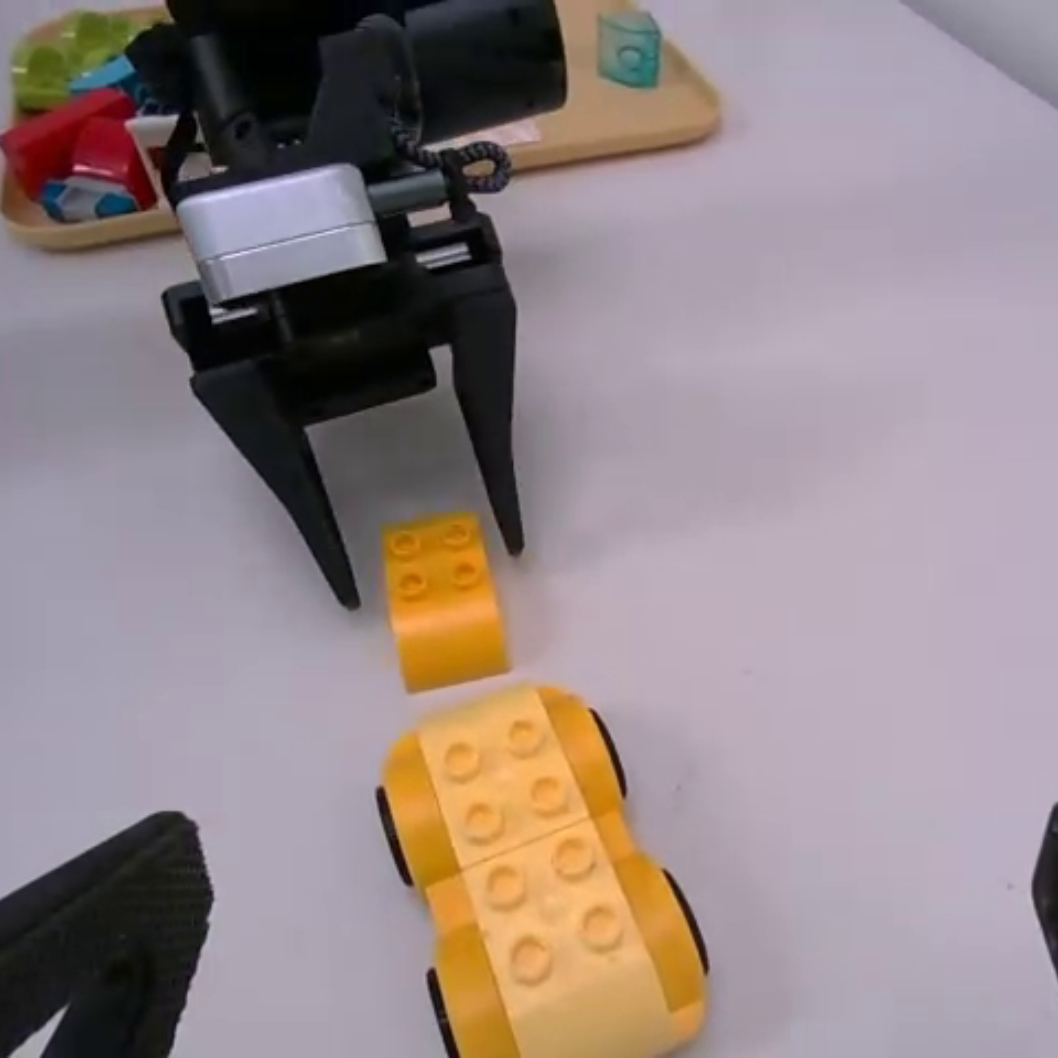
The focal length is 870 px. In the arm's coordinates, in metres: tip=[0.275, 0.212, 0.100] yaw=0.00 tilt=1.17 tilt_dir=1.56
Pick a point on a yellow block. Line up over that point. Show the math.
Yellow block: pixel (446, 622)
Going straight down, the gripper lands at: (609, 1053)
Error right in the image ≈ -0.047 m
Error up in the image ≈ 0.112 m
Image right, in the arm's axes = (cos(yaw), sin(yaw)) = (cos(0.00), sin(0.00)) = (1.000, 0.000)
Image up, in the arm's axes = (-sin(yaw), cos(yaw)) = (0.000, 1.000)
Move = error right × image right + error up × image up = -0.047 × (1.000, 0.000) + 0.112 × (0.000, 1.000) = (-0.047, 0.112) m
New position = tip + move = (0.275, 0.212) + (-0.047, 0.112) = (0.228, 0.324) m
Distance to move = √((-0.047)² + 0.112²) = 0.121 m
Already lined up (within 0.02 m)? 0.121 ≥ 0.02, so no
